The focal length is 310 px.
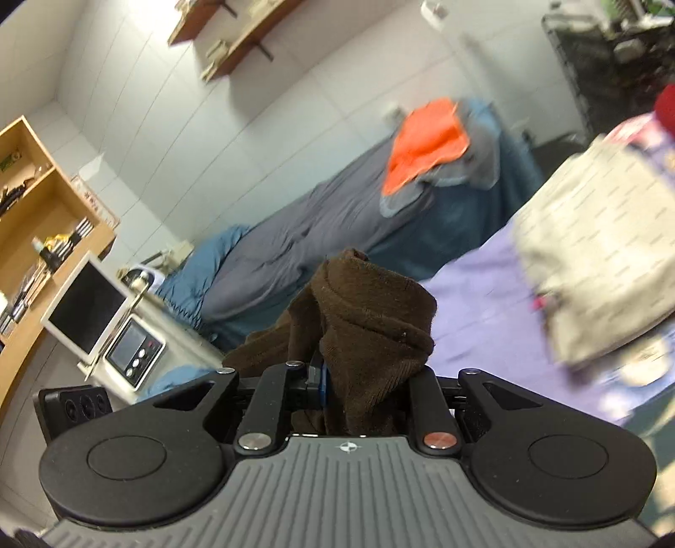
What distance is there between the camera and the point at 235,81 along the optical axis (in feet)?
4.443

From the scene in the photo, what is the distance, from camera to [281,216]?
164.6 cm

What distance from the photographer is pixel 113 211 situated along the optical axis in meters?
2.036

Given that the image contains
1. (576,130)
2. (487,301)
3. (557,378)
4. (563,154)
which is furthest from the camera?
(576,130)

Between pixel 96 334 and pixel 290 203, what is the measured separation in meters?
1.202

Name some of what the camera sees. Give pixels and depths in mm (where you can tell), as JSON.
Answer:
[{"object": "grey blanket", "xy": [321, 224], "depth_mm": 1124}, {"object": "cream patterned cloth", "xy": [591, 261], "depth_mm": 261}, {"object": "brown garment", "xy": [371, 312]}]

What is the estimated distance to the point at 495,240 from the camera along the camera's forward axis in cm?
50.6

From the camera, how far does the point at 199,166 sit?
1.820 metres

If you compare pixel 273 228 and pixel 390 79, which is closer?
pixel 390 79

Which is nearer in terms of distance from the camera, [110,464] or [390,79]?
[110,464]

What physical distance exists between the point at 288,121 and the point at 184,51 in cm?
78.0

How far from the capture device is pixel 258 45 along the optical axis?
1184 mm

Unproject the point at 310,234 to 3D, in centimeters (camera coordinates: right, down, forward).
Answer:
(-12.4, -14.3, 113.8)

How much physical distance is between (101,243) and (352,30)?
1419 millimetres

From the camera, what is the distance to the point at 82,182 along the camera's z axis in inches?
72.57

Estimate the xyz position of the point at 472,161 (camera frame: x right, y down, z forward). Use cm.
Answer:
(31.6, -28.0, 70.8)

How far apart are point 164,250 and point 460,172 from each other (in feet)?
7.331

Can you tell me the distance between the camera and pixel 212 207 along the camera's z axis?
2.052 meters
